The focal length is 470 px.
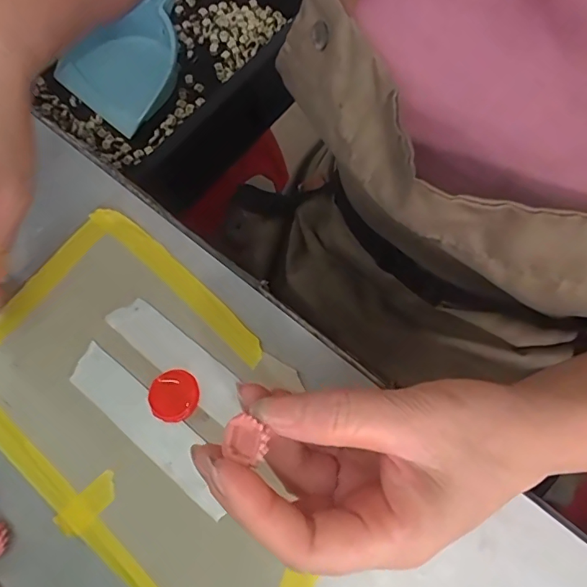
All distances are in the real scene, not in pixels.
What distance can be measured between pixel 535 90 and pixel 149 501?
0.263 meters

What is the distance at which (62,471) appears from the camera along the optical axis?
9.74 inches

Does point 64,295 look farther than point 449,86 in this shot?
Yes

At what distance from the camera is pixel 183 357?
10.48 inches

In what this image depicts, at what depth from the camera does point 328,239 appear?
0.409 m

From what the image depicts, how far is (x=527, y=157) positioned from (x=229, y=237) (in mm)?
712

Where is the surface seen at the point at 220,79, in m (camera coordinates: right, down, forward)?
(-0.115, -0.338, 0.751)

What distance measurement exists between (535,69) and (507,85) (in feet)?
0.038

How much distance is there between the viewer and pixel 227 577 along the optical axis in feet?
0.736

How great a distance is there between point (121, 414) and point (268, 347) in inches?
3.43

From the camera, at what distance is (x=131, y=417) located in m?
0.255

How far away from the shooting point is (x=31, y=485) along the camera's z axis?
0.807 feet

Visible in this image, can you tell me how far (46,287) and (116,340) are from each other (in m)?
0.058

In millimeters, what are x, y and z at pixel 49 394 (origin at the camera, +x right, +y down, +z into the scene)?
(-134, 56, 262)

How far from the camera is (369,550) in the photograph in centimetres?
16.6

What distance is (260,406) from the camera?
187 millimetres

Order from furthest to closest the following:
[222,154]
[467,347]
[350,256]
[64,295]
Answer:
[222,154]
[350,256]
[467,347]
[64,295]

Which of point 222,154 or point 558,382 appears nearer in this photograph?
point 558,382

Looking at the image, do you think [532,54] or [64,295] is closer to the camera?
[532,54]

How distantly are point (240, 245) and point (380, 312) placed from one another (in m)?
0.569

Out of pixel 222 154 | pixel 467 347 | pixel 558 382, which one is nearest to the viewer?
pixel 558 382

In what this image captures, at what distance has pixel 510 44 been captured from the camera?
20.3 centimetres

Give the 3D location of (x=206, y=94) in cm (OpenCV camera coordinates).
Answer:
(-13.6, -31.2, 74.2)
